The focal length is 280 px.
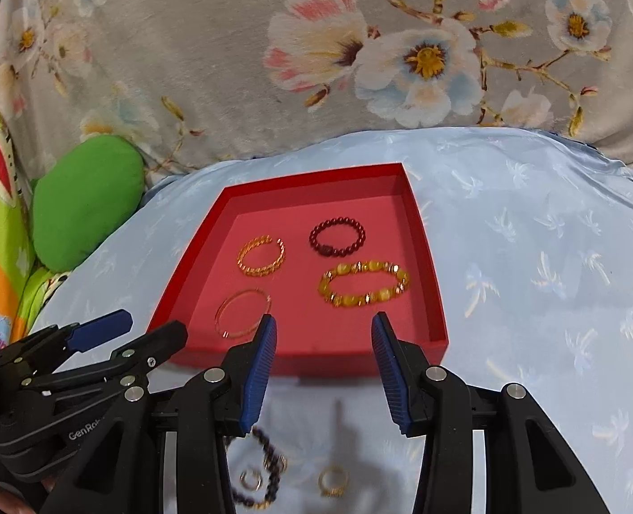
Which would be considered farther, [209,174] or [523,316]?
[209,174]

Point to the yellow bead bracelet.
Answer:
[364, 282]

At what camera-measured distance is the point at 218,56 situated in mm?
357

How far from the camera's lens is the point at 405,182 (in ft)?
0.974

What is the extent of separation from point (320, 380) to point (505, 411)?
0.159 m

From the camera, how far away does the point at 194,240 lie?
11.44 inches

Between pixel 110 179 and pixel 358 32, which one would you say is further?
pixel 110 179

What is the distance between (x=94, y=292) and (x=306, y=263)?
354 mm

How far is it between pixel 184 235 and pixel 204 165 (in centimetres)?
26.9

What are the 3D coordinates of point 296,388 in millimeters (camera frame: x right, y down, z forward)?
(-16, 102, 198)

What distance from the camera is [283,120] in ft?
1.540

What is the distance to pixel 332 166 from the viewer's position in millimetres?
392

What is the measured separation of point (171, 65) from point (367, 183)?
0.415 meters

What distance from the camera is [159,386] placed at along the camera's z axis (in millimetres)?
217

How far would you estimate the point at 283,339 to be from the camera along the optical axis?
23.5 cm

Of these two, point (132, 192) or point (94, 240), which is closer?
point (94, 240)

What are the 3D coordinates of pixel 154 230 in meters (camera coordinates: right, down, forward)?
(-0.275, -0.045, 0.414)

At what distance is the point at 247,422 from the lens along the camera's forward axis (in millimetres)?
66
